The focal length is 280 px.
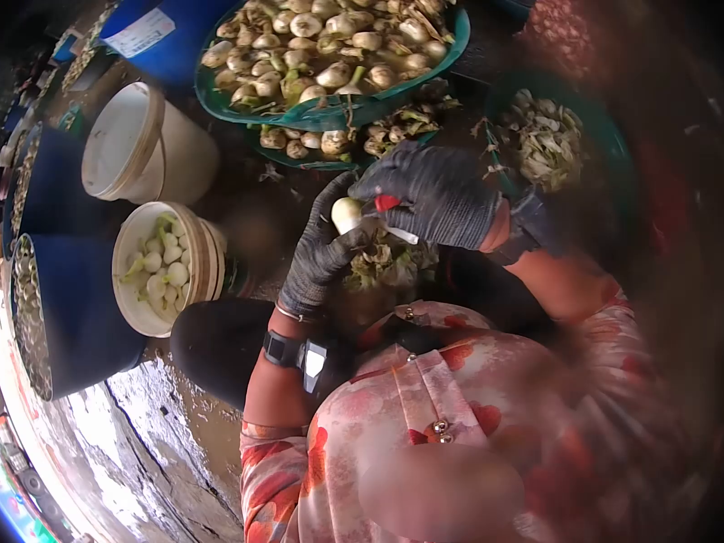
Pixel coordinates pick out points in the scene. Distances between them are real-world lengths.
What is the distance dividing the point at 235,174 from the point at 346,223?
0.650 metres

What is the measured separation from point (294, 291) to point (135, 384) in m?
1.124

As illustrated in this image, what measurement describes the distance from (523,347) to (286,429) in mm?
279

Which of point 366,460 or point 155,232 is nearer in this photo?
point 366,460

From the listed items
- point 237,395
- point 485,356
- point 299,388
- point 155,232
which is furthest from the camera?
point 155,232

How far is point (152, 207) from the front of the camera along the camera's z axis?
459mm

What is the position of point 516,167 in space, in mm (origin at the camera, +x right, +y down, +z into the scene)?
(407, -275, 615)

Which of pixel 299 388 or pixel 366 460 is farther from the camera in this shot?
pixel 299 388

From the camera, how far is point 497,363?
21.8 centimetres

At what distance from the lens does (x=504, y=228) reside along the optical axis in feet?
0.793

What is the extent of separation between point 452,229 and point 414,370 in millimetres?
134

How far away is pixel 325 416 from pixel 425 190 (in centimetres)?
22.6

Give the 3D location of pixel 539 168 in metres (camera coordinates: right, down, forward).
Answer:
(0.451, -0.261, 0.564)

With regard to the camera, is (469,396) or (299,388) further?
(299,388)

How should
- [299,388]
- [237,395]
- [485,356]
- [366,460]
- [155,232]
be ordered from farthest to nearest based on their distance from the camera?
1. [155,232]
2. [237,395]
3. [299,388]
4. [485,356]
5. [366,460]

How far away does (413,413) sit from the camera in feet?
0.652

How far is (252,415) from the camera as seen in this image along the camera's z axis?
29.0 centimetres

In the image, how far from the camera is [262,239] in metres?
0.883

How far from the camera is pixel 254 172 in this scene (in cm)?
74.4

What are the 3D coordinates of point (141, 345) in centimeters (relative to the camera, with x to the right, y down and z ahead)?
(-84.4, 28.3, 79.3)

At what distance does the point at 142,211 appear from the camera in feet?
1.498

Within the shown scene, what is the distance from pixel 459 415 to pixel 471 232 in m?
0.160

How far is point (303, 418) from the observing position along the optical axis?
293mm
